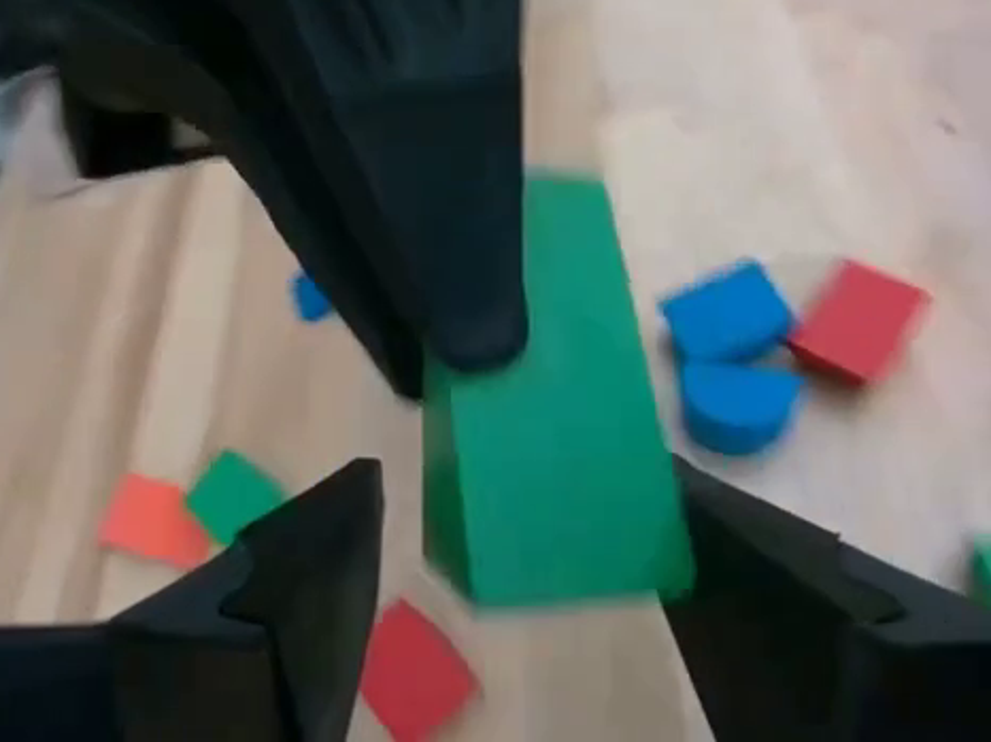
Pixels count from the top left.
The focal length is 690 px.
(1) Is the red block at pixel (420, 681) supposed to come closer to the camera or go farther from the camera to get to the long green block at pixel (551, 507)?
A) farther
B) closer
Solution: B)
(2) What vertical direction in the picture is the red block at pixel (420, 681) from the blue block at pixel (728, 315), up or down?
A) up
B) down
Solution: B)
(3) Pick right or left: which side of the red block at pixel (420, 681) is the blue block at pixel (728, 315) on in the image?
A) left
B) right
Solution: B)
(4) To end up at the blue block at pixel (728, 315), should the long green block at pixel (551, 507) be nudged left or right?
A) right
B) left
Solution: A)
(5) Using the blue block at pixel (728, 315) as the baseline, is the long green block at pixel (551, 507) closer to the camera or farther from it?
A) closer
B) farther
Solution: A)
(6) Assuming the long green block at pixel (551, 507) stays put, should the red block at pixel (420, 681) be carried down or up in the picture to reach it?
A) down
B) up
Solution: B)
